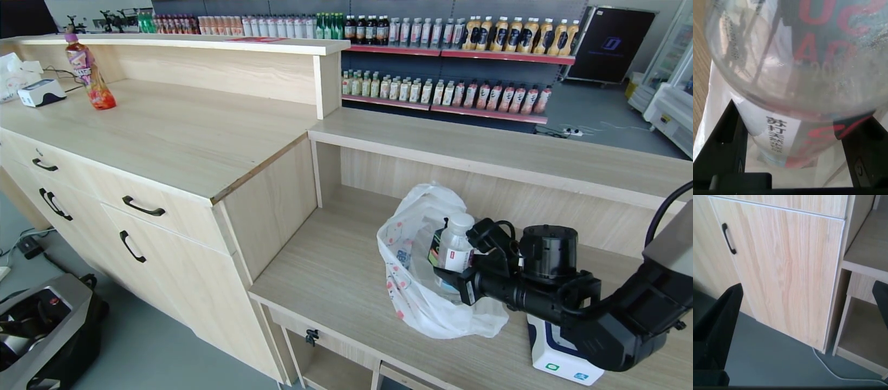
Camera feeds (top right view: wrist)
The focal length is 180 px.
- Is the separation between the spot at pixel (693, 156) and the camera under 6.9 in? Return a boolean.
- False
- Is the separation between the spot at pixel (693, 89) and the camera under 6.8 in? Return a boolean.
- False
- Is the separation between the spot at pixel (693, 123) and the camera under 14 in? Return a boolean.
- True
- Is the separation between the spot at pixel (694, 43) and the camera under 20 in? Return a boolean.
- True
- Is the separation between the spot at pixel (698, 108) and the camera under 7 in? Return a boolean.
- False
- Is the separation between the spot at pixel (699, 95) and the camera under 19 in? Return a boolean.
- True
